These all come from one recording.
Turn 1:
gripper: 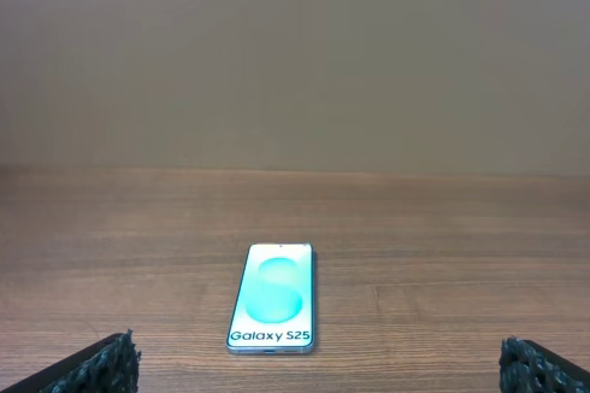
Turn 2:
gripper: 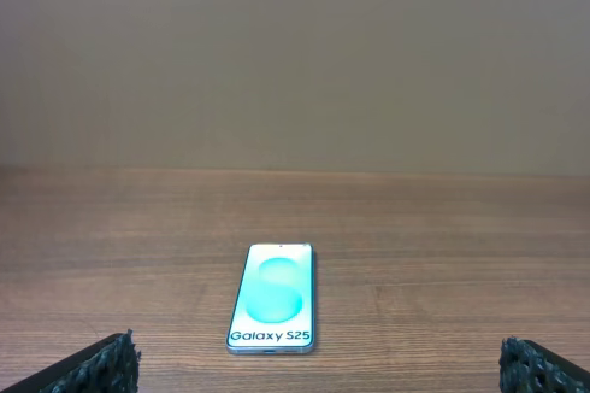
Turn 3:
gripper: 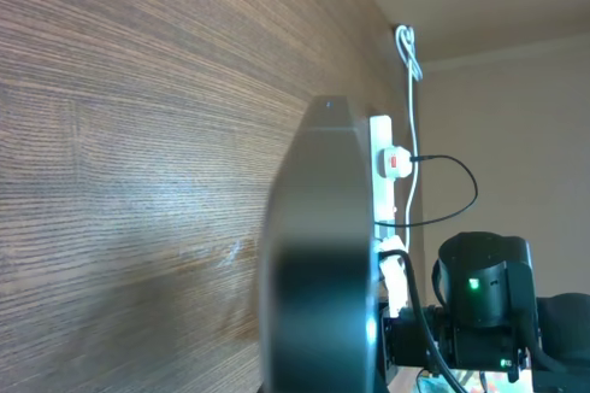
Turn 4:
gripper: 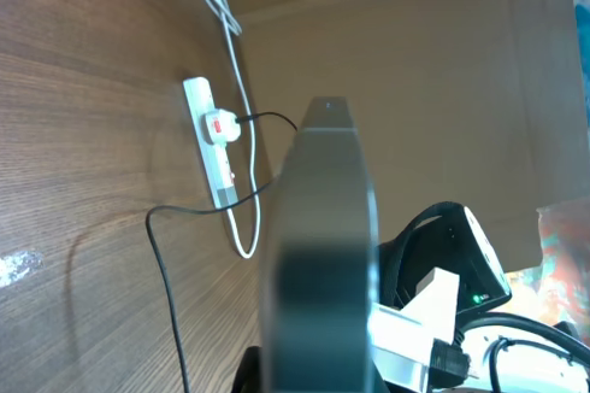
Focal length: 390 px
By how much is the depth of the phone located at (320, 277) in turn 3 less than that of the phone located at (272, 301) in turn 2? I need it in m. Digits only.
0.297
